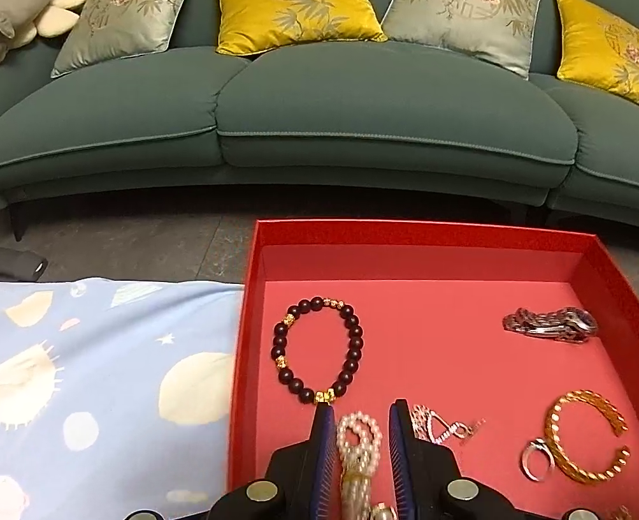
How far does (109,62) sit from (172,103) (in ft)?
1.390

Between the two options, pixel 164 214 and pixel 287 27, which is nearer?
pixel 287 27

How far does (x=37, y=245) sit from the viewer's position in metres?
0.956

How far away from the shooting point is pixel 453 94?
0.676 m

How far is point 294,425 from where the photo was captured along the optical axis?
18.6 cm

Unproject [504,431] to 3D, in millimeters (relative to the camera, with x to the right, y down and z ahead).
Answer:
(99, 90, 180)

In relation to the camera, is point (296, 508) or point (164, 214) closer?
point (296, 508)

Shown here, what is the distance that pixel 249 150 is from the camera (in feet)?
2.359

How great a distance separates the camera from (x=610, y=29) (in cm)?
80.9

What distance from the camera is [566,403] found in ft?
0.622

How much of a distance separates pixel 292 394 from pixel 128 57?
1070 mm

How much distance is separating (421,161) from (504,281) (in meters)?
0.479

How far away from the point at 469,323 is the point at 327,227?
109mm

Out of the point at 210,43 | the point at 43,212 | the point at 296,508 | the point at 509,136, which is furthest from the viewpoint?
the point at 43,212

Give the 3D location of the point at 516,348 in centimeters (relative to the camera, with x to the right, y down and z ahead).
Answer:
(12.4, 5.3, 22.3)

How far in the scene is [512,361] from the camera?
215 mm

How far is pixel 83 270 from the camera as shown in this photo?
34.17 inches

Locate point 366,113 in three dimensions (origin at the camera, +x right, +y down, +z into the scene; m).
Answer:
(0.077, -0.262, 0.665)

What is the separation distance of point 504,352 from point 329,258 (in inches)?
4.94

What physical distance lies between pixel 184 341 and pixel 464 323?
175mm

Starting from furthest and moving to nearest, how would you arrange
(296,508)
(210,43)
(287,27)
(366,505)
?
1. (210,43)
2. (287,27)
3. (366,505)
4. (296,508)

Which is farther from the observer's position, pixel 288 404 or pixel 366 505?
pixel 288 404

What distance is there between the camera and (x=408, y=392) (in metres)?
0.202
